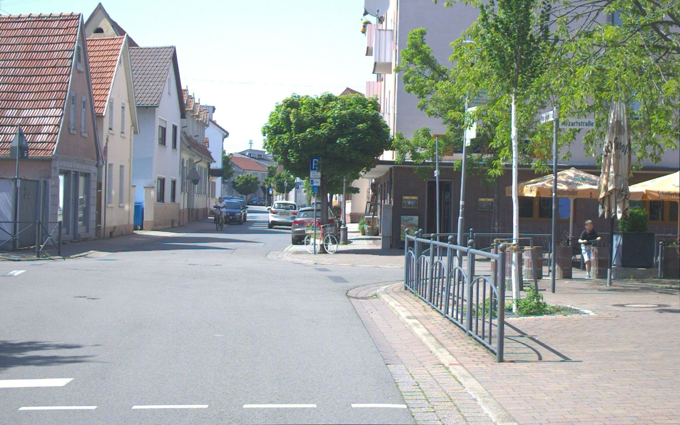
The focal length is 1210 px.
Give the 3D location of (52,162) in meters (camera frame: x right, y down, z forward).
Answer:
(-8.84, -1.42, 37.59)

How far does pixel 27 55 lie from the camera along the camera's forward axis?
132ft

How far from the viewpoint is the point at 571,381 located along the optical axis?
31.9 ft

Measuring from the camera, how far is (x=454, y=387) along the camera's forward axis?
379 inches

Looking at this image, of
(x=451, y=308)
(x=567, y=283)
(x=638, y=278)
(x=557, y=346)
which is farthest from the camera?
(x=638, y=278)

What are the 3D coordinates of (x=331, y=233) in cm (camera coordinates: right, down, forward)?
(-19, 79, 3840)

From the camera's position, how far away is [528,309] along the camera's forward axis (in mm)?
15217

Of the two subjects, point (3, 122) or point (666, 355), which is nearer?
point (666, 355)

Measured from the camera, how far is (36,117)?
38589 millimetres

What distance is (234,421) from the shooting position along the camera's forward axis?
26.1 ft

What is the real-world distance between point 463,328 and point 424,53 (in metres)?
22.1

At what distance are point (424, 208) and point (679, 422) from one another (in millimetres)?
32504

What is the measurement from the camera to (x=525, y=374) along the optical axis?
10.2 meters

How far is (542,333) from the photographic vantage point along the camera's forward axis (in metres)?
13.3

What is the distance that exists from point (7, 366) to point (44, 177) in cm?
2736

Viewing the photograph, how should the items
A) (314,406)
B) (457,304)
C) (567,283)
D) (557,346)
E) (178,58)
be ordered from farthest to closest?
(178,58), (567,283), (457,304), (557,346), (314,406)

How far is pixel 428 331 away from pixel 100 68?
99.7 feet

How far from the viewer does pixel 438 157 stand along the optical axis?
118 ft

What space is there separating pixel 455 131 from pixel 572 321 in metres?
26.3

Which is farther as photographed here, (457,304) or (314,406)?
(457,304)

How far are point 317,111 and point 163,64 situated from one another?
24.6 meters

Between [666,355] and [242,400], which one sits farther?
[666,355]

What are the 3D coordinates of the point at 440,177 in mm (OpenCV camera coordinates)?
(3417, -1006, 40354)
